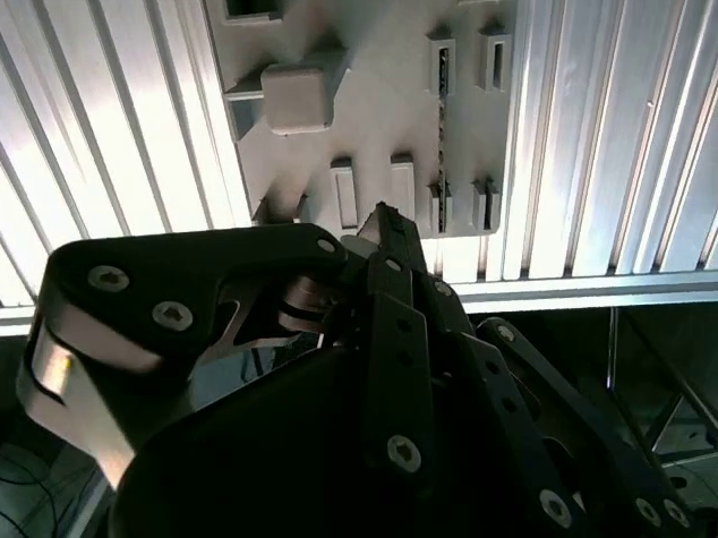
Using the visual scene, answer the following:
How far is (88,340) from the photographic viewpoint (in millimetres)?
72

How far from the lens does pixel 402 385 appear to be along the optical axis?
3.14 inches

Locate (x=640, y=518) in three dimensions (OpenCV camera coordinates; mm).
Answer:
(50, 45, 80)

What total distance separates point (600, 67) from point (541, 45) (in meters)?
0.05

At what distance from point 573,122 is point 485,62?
0.303 feet

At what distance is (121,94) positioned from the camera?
0.34m

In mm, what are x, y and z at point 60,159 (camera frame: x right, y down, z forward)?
(-246, -91, 366)

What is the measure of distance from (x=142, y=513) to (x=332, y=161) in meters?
0.32

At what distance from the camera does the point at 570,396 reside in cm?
10.7

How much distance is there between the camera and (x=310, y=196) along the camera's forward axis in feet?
1.22

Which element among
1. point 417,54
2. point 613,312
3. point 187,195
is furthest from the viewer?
point 613,312

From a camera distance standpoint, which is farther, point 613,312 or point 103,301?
point 613,312

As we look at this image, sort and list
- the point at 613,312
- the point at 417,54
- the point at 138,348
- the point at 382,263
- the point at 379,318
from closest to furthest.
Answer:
the point at 138,348, the point at 379,318, the point at 382,263, the point at 417,54, the point at 613,312

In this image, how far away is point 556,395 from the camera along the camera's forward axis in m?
0.11

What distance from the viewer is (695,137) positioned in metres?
0.34

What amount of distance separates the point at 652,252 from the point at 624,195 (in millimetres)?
69

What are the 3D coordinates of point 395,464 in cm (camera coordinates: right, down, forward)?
(0.5, 2.8, 6.5)

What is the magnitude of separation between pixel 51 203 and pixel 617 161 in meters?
0.48

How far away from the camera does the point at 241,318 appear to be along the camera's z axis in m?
0.10

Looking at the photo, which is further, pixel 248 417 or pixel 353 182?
pixel 353 182

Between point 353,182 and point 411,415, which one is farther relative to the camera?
point 353,182

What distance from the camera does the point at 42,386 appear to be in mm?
84

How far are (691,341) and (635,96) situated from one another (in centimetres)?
136.3
